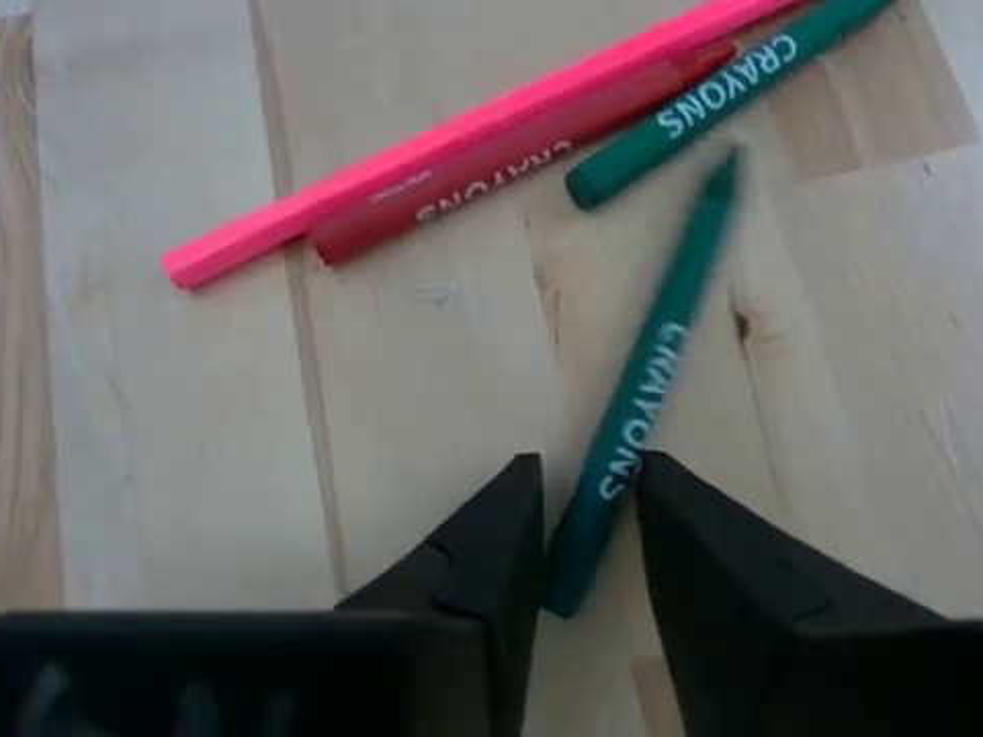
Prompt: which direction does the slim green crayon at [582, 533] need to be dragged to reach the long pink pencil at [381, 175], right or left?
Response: Left

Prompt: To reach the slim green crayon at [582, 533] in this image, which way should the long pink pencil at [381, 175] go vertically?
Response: Down

